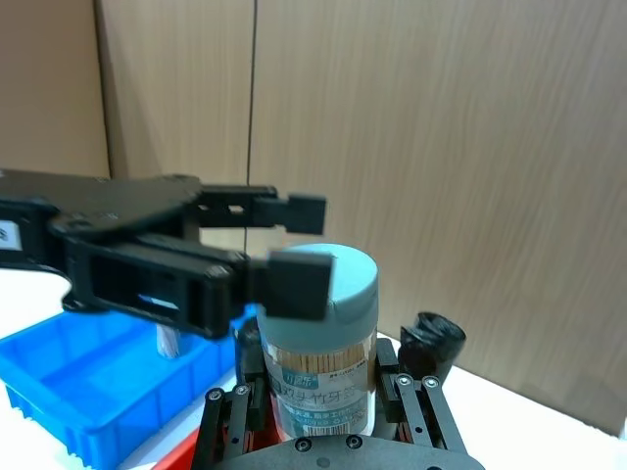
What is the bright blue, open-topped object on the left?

It is a shallow plastic tray or bin.

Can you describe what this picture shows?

A robot gripper at the bottom holds a container of thin wooden sticks while another black gripper reaches in from the left, with a blue tray and a wood-grain panel behind them.

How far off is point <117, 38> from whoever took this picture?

0.751 meters

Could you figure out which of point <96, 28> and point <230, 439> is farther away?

Point <96, 28>

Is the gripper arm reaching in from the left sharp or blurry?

Slightly blurry

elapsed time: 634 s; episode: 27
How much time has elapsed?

The elapsed time is 634 s.

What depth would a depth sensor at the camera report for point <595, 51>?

0.376 meters

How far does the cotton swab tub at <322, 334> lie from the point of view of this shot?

0.119 meters

